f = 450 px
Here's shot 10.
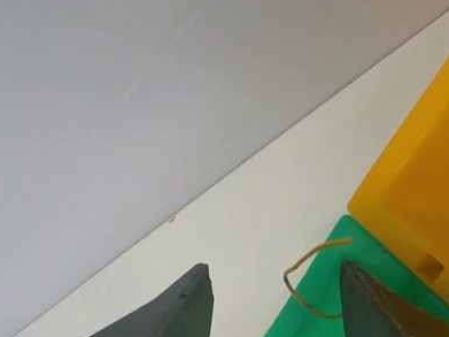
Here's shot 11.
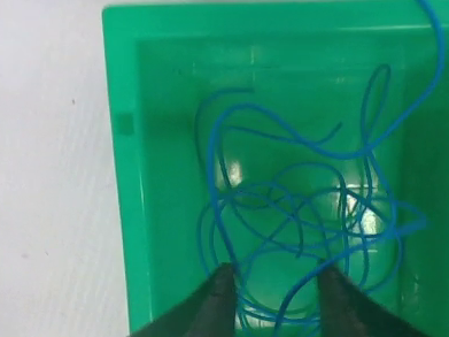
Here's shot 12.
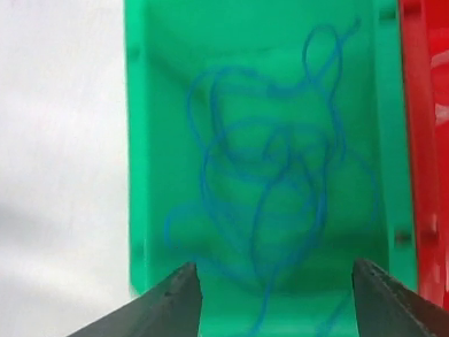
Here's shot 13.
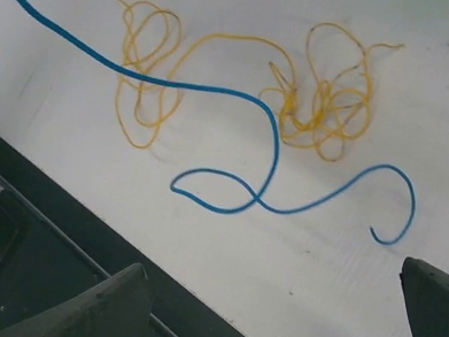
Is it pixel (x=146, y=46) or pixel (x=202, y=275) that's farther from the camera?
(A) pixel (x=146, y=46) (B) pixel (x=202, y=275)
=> A
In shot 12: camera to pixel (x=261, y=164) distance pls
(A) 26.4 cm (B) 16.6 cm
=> A
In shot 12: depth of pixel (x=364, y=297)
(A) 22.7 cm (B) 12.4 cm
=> B
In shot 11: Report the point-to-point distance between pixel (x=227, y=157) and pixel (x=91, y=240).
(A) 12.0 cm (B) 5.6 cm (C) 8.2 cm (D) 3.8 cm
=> C
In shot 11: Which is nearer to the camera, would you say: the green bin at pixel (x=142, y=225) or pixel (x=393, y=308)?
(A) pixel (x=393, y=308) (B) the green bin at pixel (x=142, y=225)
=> B
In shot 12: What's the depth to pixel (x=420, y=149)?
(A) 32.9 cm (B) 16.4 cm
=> B
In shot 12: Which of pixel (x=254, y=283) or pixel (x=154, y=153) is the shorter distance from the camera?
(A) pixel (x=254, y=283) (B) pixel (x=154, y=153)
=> B
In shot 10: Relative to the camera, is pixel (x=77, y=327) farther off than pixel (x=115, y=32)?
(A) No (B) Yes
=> B
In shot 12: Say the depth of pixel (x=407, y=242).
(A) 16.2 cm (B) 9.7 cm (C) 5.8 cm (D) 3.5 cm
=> A
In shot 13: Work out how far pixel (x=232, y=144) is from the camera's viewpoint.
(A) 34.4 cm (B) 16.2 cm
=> A
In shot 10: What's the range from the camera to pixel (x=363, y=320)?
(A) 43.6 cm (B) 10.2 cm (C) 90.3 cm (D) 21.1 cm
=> B
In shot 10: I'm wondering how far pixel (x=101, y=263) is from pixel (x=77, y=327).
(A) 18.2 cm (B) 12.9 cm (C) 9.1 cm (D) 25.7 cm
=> C
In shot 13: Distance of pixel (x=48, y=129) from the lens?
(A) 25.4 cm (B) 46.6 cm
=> B
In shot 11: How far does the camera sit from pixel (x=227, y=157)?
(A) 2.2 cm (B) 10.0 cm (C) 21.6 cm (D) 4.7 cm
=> C
